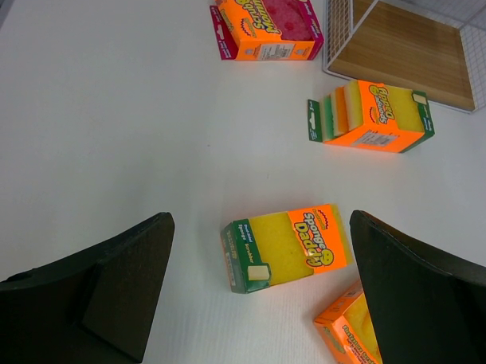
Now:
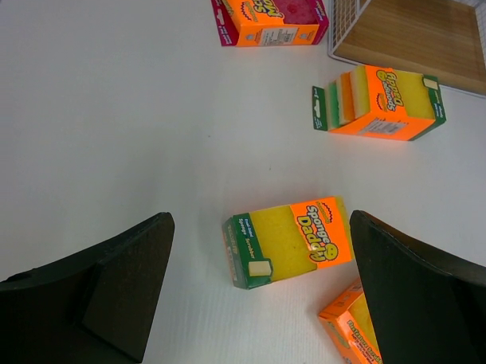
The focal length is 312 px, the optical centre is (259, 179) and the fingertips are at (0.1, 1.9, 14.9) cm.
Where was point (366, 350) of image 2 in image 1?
[360, 355]
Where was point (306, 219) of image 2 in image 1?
[302, 226]
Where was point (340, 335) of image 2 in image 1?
[335, 340]
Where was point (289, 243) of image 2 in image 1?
[287, 248]
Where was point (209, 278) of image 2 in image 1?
[207, 283]
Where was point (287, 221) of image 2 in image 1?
[284, 227]
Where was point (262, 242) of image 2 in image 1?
[261, 247]
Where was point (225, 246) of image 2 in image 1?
[224, 252]
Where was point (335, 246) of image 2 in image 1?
[331, 252]
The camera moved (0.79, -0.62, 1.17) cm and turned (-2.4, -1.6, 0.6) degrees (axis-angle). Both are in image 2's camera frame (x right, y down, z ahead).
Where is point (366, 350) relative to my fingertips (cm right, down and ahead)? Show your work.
Same point in image 1: (360, 355)
Lens distortion: small, but the point shifts too little to triangulate reliably
Depth: about 31.9 cm
Right of the camera: about 11.1 cm
Down from the camera: about 17.7 cm
From the fingertips = (right, down, depth) - fingertips = (11.1, 17.7, 31.9) - (0.1, 1.9, 14.9) = (11.0, 15.8, 17.0) cm
Is that point where the fingertips would close? no
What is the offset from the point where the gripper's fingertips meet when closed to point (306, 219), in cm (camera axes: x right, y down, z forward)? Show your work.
Same point in image 1: (302, 226)
Lens distortion: small
Corrected for the turn = (302, 226) rotated by (2.4, 1.6, -0.6) degrees = (311, 212)
Parallax in y = 212 - 219 = -7 px, too small to triangulate
Depth: about 31.6 cm
Right of the camera = (x - centre x) * depth / focal length = (306 - 259) * 31.6 / 312 = 4.8 cm
Down from the camera = (y - centre y) * depth / focal length = (219 - 179) * 31.6 / 312 = 4.1 cm
From the fingertips = (right, down, depth) - fingertips = (4.8, 4.1, 31.6) - (0.1, 1.9, 14.9) = (4.7, 2.2, 16.7) cm
Is that point where the fingertips would close? no
